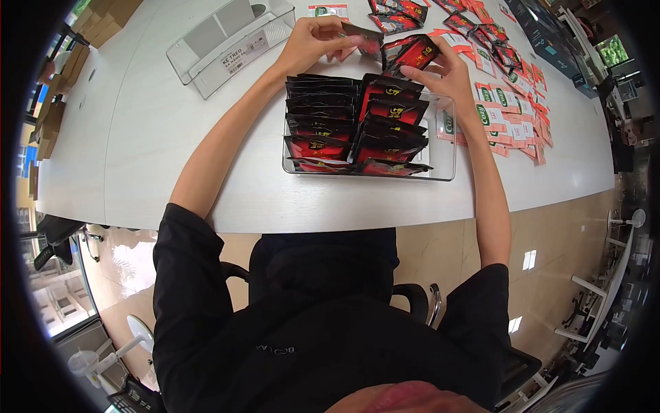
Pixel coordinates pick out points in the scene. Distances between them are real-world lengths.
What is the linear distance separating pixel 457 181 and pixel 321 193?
0.216m

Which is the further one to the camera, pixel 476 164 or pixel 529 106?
pixel 529 106

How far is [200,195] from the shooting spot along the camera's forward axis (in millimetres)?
233

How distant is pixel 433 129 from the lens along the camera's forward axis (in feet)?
1.004

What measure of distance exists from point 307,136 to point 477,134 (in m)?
0.238

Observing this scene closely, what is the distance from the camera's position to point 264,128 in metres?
0.282

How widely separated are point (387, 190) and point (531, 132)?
369mm

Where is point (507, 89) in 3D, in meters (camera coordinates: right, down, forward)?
(0.376, -0.229, 0.321)

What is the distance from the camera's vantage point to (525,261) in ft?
3.532

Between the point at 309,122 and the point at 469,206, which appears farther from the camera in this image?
the point at 469,206

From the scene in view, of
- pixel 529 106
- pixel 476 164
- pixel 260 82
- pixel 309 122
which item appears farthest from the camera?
pixel 529 106

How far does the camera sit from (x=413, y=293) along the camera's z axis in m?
0.515

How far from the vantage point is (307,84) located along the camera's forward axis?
0.195m

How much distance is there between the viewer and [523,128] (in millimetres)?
306

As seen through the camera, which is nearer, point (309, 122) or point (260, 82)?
point (309, 122)

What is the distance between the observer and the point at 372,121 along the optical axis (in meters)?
0.202

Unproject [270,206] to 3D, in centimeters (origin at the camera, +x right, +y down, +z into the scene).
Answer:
(-9.8, 2.0, 28.5)

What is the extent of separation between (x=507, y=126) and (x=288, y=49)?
16.18 inches

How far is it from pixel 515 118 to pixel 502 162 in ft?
0.363

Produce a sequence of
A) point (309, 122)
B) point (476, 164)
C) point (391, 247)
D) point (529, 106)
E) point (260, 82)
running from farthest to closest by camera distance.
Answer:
point (391, 247), point (529, 106), point (476, 164), point (260, 82), point (309, 122)

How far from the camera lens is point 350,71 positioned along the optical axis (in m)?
0.303

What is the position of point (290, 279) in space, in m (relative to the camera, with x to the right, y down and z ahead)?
(-0.117, 0.207, 0.462)

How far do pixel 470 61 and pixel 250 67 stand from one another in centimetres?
43.0
